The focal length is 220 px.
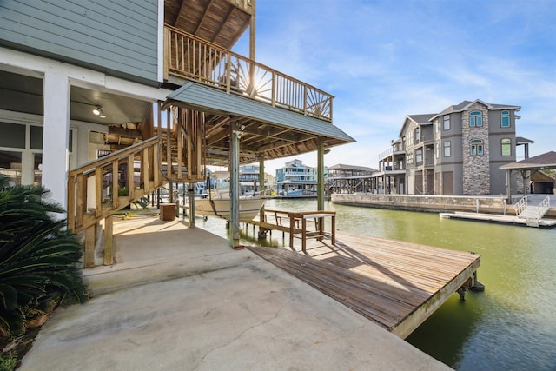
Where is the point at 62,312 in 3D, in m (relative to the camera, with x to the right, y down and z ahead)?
(-2.43, 1.43, 2.44)

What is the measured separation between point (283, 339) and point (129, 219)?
10.9 meters

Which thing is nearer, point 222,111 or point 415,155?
point 222,111

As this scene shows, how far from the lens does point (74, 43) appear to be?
3.46m

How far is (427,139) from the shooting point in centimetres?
2753

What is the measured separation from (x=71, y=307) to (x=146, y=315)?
3.31ft

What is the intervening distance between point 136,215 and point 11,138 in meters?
7.51

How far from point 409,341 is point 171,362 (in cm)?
391

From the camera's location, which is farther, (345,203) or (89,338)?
(345,203)

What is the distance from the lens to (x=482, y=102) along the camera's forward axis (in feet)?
75.5

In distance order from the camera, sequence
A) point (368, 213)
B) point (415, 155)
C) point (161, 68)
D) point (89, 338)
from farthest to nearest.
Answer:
1. point (415, 155)
2. point (368, 213)
3. point (161, 68)
4. point (89, 338)

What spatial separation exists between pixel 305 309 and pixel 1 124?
6950mm

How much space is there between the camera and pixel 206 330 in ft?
6.95

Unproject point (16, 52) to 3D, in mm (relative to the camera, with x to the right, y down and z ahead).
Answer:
(-3789, -1929, 3148)

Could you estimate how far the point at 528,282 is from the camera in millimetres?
5715

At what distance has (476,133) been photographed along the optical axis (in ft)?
75.6

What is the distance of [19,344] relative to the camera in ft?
6.18

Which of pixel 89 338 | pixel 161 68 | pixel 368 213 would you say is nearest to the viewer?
pixel 89 338

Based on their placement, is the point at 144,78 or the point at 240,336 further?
the point at 144,78

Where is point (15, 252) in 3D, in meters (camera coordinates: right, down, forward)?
(-2.45, 0.62, 2.03)

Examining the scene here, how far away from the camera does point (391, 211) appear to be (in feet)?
78.0

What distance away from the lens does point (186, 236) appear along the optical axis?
6277mm

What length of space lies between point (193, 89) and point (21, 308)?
3816mm
